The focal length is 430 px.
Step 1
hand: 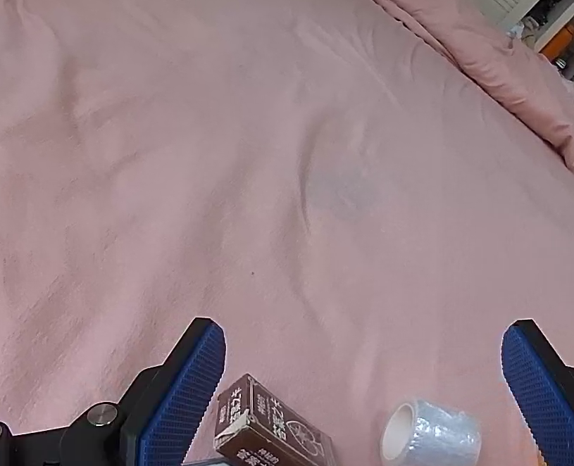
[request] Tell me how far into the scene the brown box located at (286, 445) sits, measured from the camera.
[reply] 15.7 cm.
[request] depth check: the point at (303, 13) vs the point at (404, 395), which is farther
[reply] The point at (303, 13).
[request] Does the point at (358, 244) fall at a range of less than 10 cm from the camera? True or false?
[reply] False.
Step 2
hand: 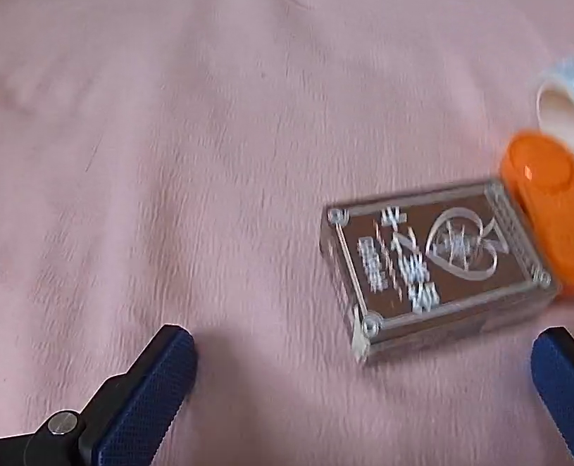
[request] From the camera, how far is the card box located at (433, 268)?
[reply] 10.1 cm.
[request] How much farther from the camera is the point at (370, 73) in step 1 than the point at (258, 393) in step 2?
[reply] 43.9 cm.
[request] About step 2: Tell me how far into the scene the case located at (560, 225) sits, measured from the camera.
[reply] 11.0 cm.
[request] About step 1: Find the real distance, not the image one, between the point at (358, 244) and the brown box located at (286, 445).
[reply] 18.5 cm.
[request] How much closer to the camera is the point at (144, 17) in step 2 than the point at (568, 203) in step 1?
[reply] 47.3 cm.
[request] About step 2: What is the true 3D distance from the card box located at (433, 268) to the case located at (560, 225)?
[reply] 4.7 cm.
